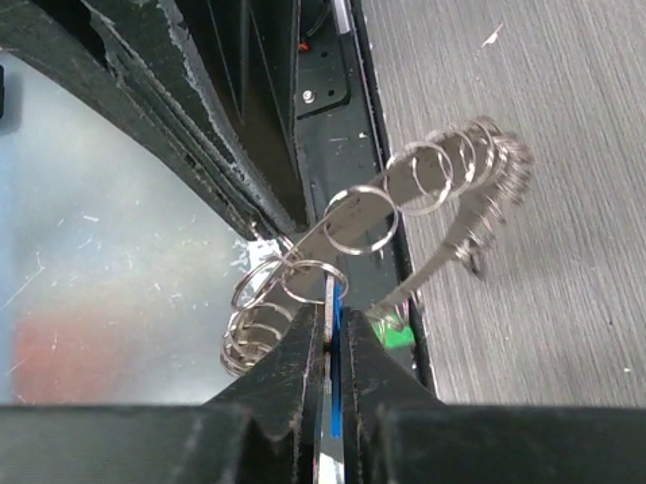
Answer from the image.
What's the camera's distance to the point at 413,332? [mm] It's about 399 mm away.
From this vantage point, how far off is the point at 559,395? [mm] Around 346 mm.
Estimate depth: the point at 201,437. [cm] 4.1 cm, roughly.
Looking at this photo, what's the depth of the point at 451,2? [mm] It's about 442 mm away.
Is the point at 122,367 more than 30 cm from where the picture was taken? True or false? true
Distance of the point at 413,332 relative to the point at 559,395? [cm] Roughly 11.0 cm in a straight line.
